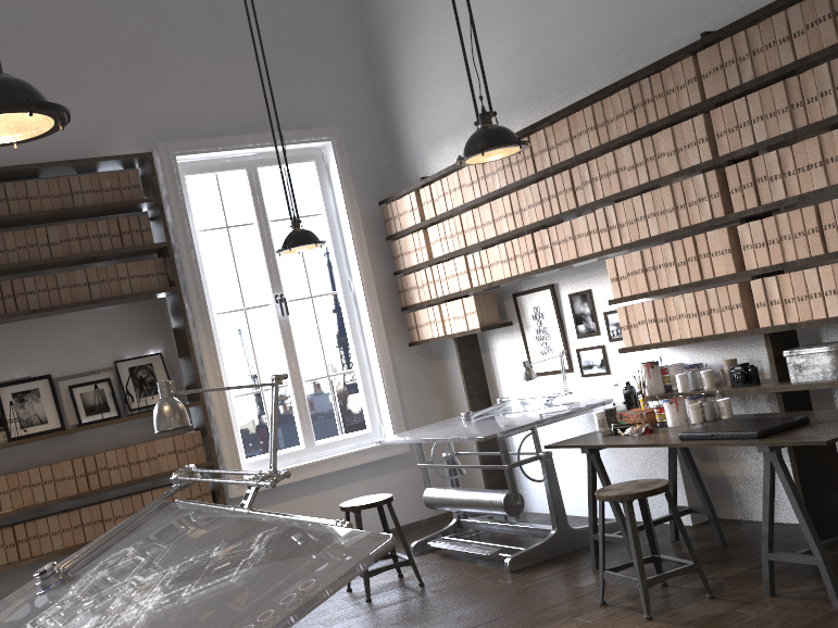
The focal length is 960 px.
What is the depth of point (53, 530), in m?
6.258
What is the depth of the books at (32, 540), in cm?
623.7
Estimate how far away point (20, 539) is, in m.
6.167
